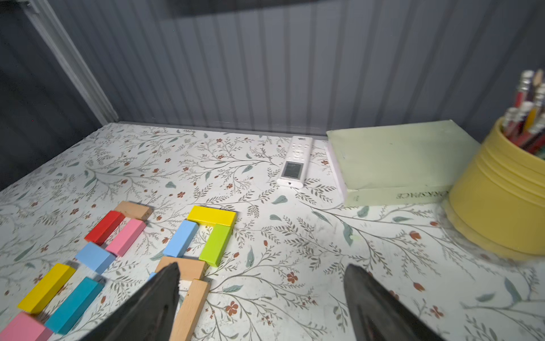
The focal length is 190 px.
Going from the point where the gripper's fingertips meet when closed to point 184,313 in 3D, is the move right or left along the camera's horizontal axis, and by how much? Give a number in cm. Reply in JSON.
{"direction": "left", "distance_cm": 10.5}

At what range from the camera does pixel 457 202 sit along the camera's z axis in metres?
0.268

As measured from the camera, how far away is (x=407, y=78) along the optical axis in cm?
40.6

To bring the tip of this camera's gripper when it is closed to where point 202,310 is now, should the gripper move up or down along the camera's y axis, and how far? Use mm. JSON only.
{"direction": "down", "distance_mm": 132}

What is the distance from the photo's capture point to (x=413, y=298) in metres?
0.244

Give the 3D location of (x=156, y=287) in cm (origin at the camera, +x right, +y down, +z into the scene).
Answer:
(-4.3, 4.5, 7.7)

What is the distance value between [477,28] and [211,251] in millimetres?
573

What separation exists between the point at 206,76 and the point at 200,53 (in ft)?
0.179

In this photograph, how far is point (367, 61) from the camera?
408mm

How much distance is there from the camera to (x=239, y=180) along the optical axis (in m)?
0.433

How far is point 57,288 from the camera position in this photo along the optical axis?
0.297 meters

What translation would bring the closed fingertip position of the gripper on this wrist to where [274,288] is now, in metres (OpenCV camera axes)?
(0.014, 0.109, 0.175)

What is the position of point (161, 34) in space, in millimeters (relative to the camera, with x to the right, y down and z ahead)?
(-275, -331, 509)

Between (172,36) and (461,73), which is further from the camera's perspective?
(172,36)

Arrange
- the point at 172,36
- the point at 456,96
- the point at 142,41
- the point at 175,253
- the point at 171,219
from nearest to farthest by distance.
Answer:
1. the point at 175,253
2. the point at 171,219
3. the point at 456,96
4. the point at 172,36
5. the point at 142,41

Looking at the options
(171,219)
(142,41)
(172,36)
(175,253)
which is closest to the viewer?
(175,253)

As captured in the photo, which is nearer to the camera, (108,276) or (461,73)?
(108,276)

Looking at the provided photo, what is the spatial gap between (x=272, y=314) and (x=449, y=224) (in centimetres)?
30.2

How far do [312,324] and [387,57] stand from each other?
465mm

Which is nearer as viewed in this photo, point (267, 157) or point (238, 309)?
point (238, 309)

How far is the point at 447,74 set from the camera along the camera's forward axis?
381mm

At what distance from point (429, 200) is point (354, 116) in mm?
243

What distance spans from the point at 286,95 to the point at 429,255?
0.420 m

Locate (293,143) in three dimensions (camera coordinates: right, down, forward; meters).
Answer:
(0.074, -0.055, 0.478)

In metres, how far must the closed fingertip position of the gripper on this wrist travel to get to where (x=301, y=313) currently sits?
0.202

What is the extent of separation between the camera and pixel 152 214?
38.8 centimetres

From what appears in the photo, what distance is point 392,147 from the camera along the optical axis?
39.0 centimetres
